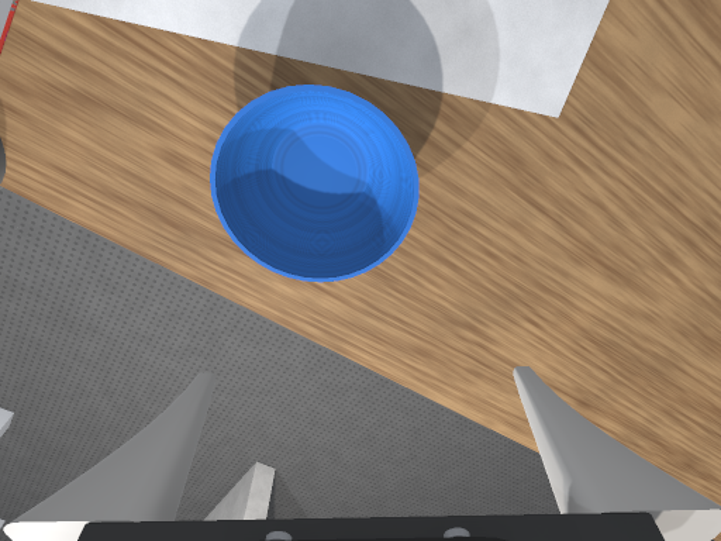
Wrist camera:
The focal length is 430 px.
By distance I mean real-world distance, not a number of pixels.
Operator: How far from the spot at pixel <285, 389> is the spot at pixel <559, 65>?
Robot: approximately 54.7 inches
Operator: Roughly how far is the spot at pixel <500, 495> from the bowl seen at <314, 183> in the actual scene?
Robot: approximately 76.3 inches
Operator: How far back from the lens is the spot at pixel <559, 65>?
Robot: approximately 10.0 inches
